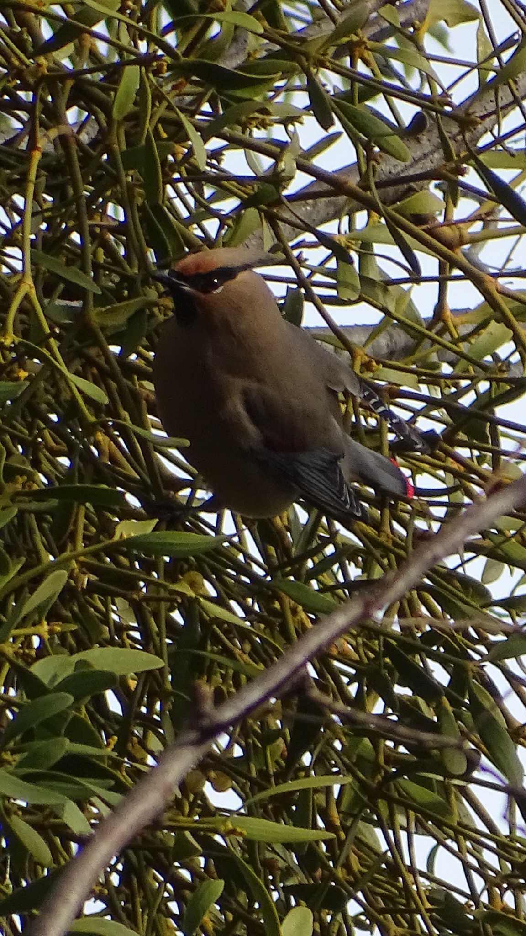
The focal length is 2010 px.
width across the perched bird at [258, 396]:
8 centimetres
